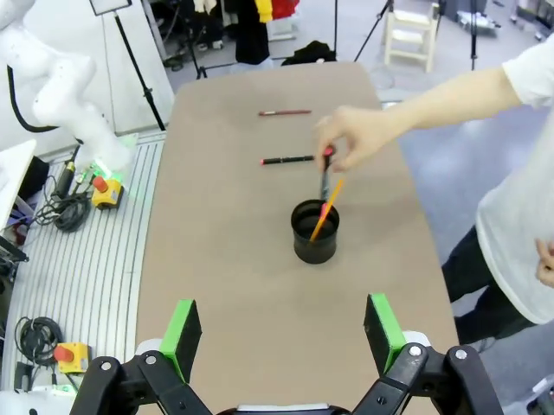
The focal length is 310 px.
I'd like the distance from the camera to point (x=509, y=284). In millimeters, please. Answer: ~577 mm
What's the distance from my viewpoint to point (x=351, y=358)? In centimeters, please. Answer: ~48.7 cm
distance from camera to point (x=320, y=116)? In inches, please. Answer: ~31.4 in
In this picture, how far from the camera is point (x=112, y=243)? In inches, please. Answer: ~32.3 in
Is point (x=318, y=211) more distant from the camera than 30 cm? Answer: yes
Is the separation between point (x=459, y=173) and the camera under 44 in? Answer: no
